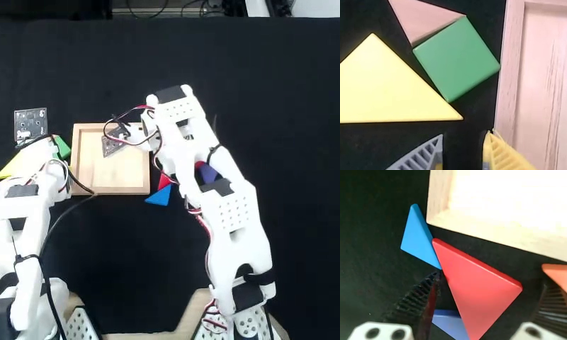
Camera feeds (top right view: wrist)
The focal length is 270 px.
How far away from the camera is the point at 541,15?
0.167 metres

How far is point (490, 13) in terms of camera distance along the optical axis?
16.9 cm

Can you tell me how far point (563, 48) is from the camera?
0.530 feet

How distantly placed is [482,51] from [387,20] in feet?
0.206

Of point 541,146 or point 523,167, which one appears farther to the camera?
point 541,146

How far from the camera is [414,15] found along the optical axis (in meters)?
0.169

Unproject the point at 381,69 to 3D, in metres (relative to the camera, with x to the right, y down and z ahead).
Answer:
(-0.043, -0.009, 0.163)

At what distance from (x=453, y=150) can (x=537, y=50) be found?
3.10 inches

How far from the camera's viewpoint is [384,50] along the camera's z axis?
16.5 centimetres

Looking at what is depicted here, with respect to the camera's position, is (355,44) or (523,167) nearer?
(523,167)

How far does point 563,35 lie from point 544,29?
1.2cm

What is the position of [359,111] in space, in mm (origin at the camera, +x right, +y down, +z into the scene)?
(-55, 15, 158)

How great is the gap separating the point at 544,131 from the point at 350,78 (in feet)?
0.387

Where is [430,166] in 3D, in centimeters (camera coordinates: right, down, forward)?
(-0.9, 3.3, 10.6)

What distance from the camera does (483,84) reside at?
0.159 meters

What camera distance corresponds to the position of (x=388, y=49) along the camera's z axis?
0.543 feet

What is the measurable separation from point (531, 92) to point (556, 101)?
16 millimetres

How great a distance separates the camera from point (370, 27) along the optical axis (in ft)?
0.561

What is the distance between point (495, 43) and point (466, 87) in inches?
1.38

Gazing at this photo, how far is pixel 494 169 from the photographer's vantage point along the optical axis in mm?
104
